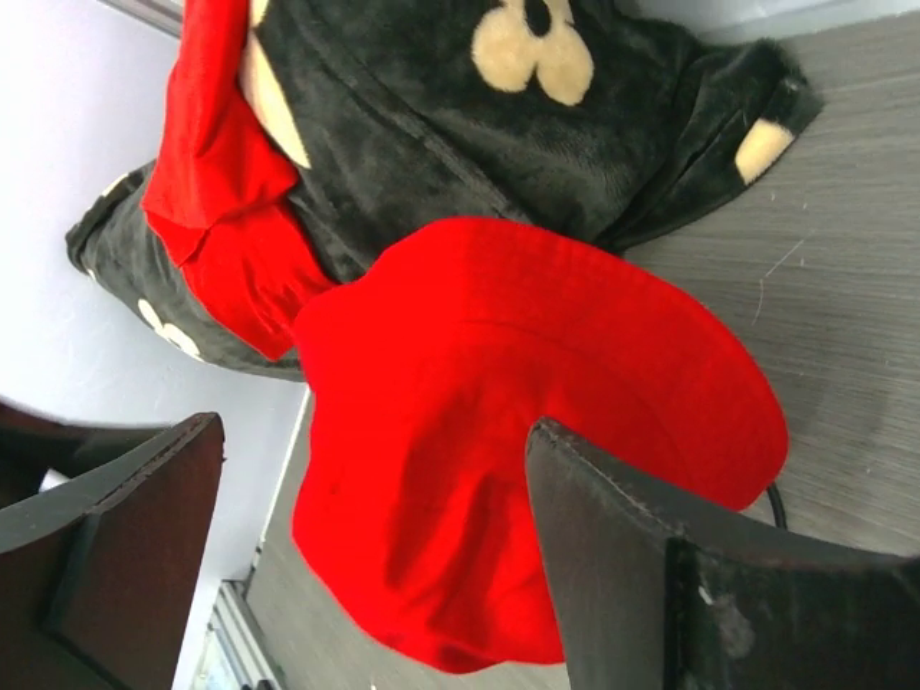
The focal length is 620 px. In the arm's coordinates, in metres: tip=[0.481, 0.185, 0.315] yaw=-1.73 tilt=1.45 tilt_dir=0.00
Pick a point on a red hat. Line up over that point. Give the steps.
Red hat: at (502, 329)
Spot straight below the gripper: (855, 555)
Error right in the image ≈ -0.033 m
Error up in the image ≈ 0.074 m
Image right, in the arm's axes = (cos(yaw), sin(yaw)) = (cos(-1.73), sin(-1.73)) = (-0.159, -0.987)
Image up, in the arm's axes = (-sin(yaw), cos(yaw)) = (0.987, -0.159)
Move = error right × image right + error up × image up = -0.033 × (-0.159, -0.987) + 0.074 × (0.987, -0.159) = (0.078, 0.021) m
Goal = tip + move = (0.481, 0.185) + (0.078, 0.021) = (0.559, 0.206) m
Distance to move = √(0.078² + 0.021²) = 0.081 m
Lined up before moving (within 0.02 m)? 0.081 ≥ 0.02, so no
